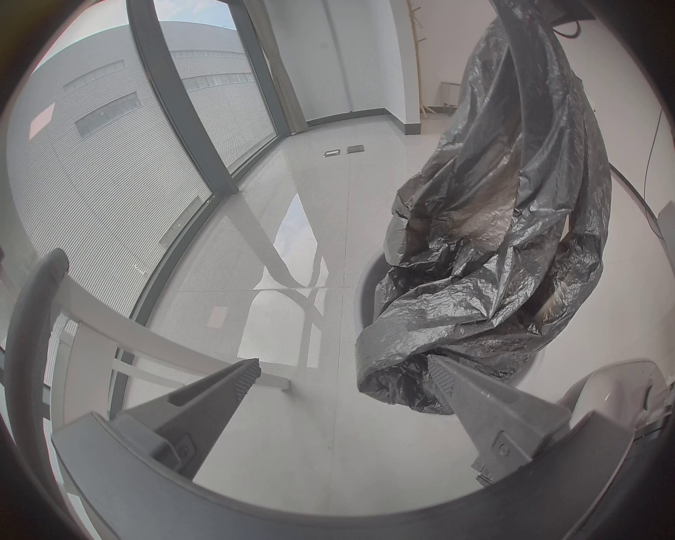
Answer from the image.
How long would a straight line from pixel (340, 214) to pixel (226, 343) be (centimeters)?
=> 58.9
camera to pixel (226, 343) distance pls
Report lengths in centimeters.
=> 45.6
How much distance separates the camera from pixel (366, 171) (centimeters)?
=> 87.8
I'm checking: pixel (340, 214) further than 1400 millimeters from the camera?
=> no
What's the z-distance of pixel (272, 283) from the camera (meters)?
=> 0.555
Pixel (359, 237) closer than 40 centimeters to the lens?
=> no
